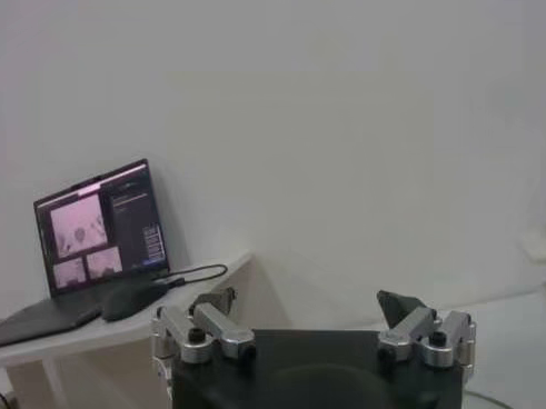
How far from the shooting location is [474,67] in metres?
0.61

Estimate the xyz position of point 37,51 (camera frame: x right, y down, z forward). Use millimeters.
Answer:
(-613, -397, 986)

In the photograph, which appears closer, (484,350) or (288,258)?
(484,350)

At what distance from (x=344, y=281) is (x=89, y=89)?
0.77 meters

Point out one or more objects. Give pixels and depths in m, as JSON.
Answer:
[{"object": "laptop", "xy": [100, 239], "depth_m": 0.914}]

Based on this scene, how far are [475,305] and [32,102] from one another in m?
1.16

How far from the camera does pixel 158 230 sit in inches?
33.33

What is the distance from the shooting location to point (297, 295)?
2.530 ft

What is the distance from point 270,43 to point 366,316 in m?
0.58

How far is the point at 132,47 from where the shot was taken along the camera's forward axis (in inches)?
34.50

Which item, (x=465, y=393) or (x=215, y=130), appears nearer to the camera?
(x=465, y=393)

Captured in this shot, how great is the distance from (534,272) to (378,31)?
508 millimetres

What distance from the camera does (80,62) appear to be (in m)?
0.94

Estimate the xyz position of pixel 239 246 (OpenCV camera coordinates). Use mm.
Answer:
(-73, 92, 816)

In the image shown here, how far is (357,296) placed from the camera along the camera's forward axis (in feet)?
2.37

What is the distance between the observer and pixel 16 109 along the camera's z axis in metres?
1.03

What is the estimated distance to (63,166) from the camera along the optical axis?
0.99 m

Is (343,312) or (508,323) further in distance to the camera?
(343,312)
